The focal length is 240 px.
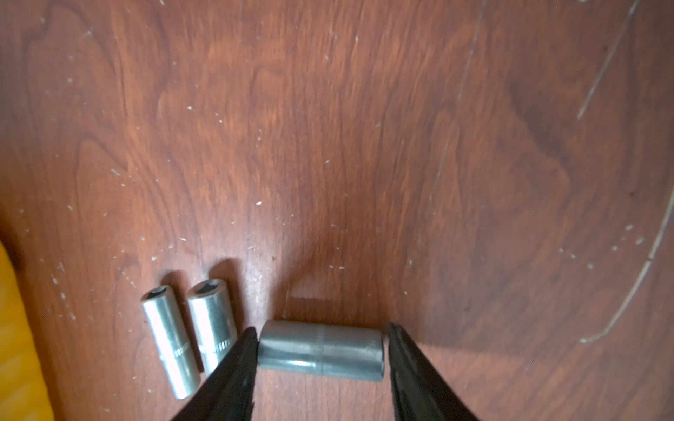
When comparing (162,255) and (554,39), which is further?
(162,255)

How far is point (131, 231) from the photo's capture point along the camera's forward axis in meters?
0.101

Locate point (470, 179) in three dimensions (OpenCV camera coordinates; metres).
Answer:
(0.049, -0.009, 0.082)

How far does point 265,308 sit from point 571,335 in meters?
0.120

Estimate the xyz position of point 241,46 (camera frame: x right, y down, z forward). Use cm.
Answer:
(-2.9, -5.1, 8.1)

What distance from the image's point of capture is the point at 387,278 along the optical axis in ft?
0.304

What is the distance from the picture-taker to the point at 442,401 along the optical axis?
0.060 m

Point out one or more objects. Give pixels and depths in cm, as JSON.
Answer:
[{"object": "grey socket", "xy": [320, 349], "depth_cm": 8.8}]

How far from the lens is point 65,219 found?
10.4cm

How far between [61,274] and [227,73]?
11.9cm

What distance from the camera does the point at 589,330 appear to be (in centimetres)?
8.8

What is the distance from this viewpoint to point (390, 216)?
0.087 metres

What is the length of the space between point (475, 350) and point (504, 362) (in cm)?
1.3

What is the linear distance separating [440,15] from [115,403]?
0.717ft

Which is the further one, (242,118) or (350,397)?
(350,397)

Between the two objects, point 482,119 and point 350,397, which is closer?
point 482,119

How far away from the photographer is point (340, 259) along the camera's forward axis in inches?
3.67

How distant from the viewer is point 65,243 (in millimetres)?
107
